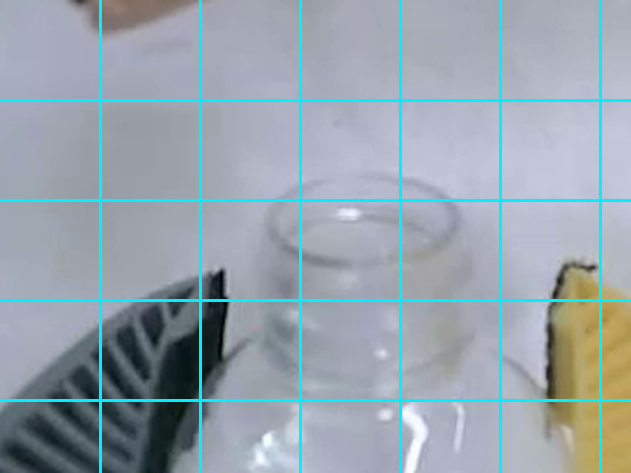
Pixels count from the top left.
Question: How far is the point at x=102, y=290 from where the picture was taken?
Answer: 5.6 inches

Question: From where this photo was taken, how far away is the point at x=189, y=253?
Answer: 5.5 inches

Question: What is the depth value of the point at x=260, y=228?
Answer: 5.4 inches

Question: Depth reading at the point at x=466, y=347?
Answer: 4.2 inches

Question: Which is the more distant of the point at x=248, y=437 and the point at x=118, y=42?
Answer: the point at x=118, y=42

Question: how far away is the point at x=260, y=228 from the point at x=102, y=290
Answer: 0.9 inches

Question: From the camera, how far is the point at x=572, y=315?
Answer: 4.5 inches

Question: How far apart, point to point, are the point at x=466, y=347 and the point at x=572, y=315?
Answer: 0.6 inches

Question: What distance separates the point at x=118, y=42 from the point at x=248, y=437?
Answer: 2.3 inches

